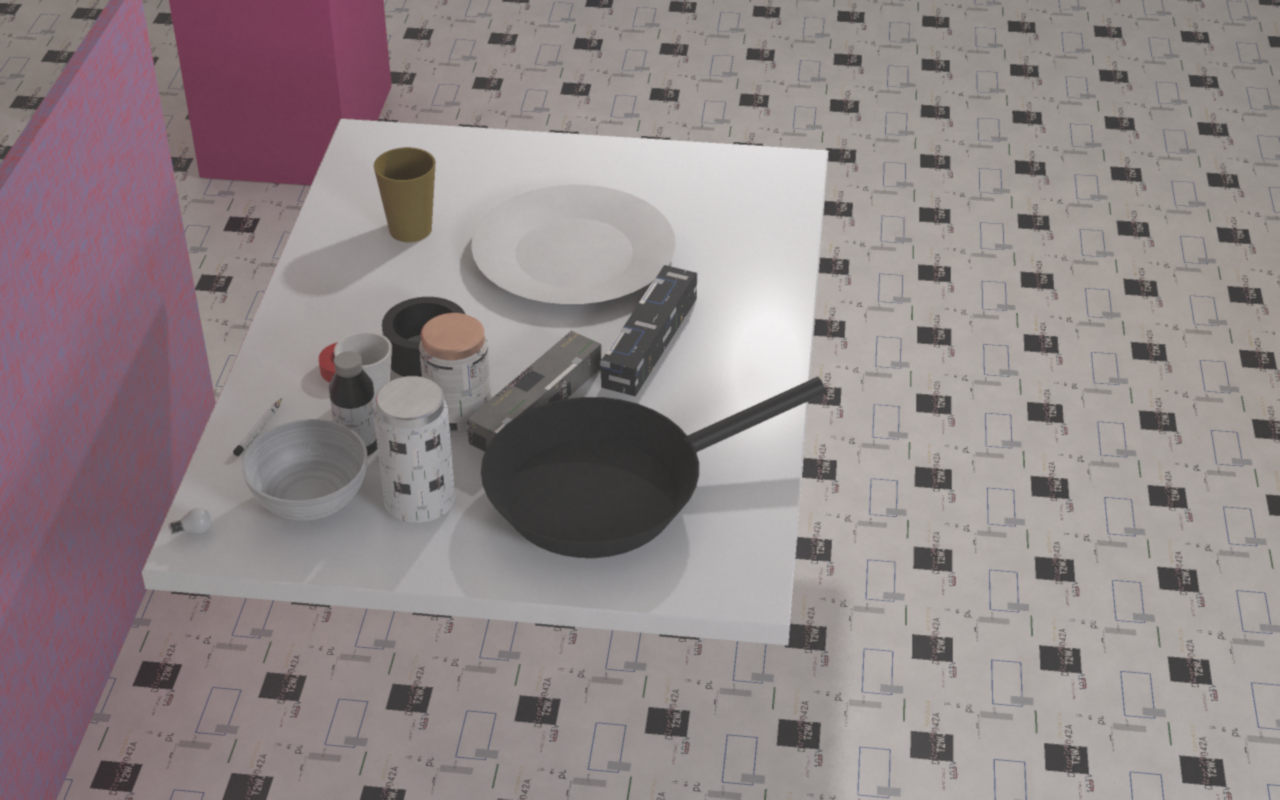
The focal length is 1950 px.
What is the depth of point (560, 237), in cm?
254.0
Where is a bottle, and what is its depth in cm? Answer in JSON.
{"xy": [354, 398], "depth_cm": 216.3}
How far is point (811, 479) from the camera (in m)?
3.086
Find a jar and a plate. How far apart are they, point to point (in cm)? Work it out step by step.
Jar: at (457, 364), depth: about 218.5 cm
Plate: at (573, 244), depth: about 252.8 cm
Offset in the image plane: about 20.0 cm
Depth offset = 252.8 - 218.5 = 34.3 cm
Total distance = sqrt(offset in the image plane^2 + depth offset^2) = sqrt(20.0^2 + 34.3^2) = 39.7 cm
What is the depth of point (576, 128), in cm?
386.8
